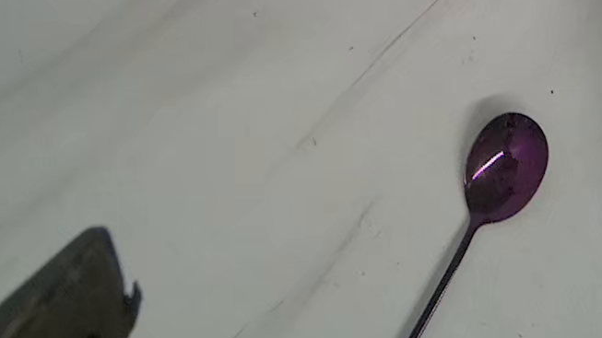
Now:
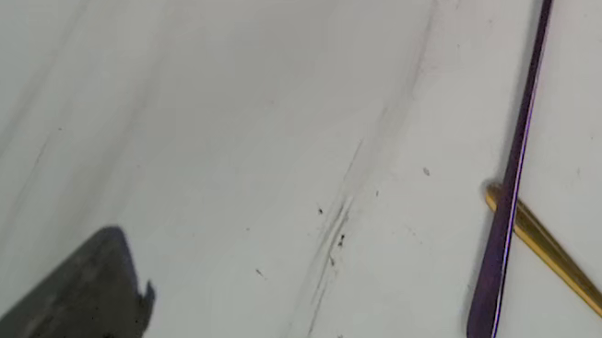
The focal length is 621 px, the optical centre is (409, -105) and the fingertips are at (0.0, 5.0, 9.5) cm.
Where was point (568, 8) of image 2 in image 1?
[464, 281]
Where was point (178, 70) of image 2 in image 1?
[102, 179]
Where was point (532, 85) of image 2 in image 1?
out of view
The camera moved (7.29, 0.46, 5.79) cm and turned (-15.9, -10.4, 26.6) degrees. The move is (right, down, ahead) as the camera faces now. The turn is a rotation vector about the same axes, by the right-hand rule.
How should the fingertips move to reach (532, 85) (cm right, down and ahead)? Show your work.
Match in image 1: out of view, so can't triangulate
Estimated depth ~ 26.0 cm
Right of the camera ~ 5.2 cm
Down from the camera ~ 7.5 cm
From the fingertips = (right, down, depth) - fingertips = (5.2, 7.5, 26.0) - (0.0, 5.0, 9.5) = (5.2, 2.5, 16.5) cm
Would closing now pinch that exact spot? no
